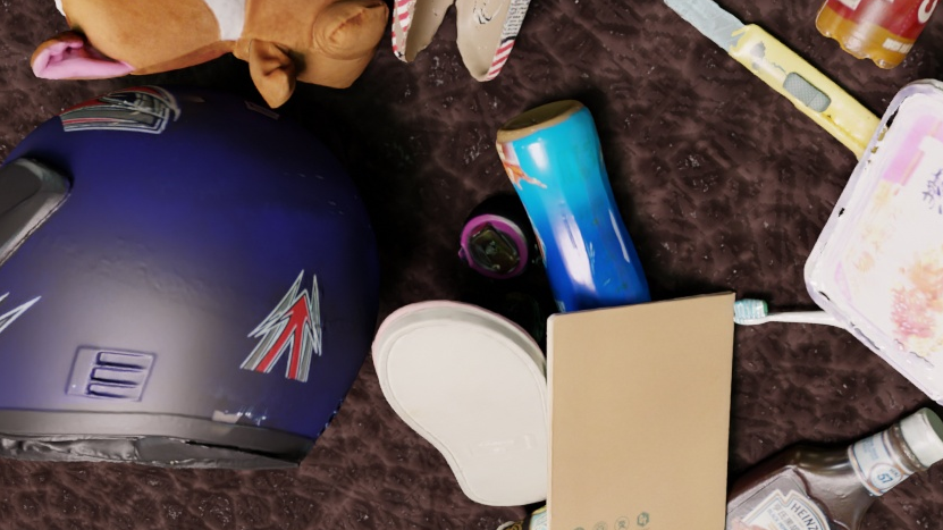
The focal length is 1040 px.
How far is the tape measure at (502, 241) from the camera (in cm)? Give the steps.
Edge pixels: (497, 192), (497, 279)
Physical size ~ 6.1 cm
Apparent size = 279 - 192 = 87 px
Depth = focal length * physical size / apparent size = 1040 * 6.1 / 87 = 72.9 cm
